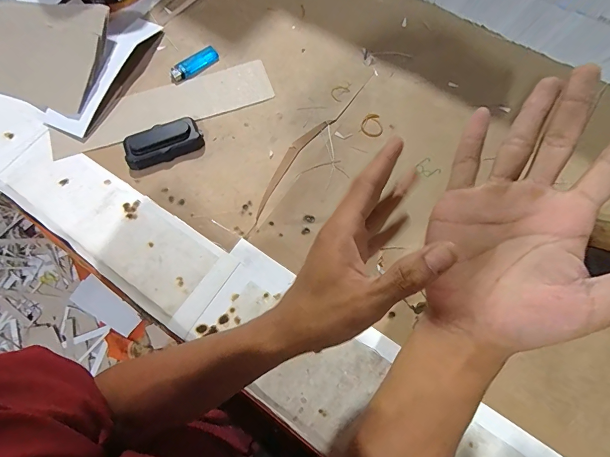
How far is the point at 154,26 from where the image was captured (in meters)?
0.570

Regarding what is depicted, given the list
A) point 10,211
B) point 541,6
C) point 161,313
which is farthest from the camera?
point 10,211

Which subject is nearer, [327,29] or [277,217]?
[277,217]

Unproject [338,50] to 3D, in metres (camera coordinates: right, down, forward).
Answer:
(0.052, -0.288, 0.597)

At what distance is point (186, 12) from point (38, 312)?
3.337ft

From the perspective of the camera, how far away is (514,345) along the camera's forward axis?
0.824ft

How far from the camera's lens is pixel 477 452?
0.399 m

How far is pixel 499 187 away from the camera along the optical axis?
252 mm

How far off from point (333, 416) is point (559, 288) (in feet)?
0.872

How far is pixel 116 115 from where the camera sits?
1.684 ft

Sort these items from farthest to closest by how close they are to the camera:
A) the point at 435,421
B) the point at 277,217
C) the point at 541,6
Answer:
the point at 541,6 > the point at 277,217 > the point at 435,421

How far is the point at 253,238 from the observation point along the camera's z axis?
46.9cm

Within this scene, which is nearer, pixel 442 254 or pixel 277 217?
pixel 442 254

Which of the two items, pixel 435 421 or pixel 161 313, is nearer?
pixel 435 421

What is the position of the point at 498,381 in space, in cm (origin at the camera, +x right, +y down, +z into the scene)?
(21.5, 17.2, 43.2)

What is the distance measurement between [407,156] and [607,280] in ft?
1.063

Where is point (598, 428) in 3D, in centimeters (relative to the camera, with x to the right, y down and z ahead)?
(30.6, 21.1, 41.5)

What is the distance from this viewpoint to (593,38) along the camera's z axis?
1.841ft

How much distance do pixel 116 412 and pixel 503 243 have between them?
34.7 cm

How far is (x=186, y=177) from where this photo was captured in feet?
1.614

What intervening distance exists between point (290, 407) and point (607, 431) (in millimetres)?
333

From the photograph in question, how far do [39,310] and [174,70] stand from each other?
0.971 m

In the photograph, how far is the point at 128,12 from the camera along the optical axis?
23.22 inches
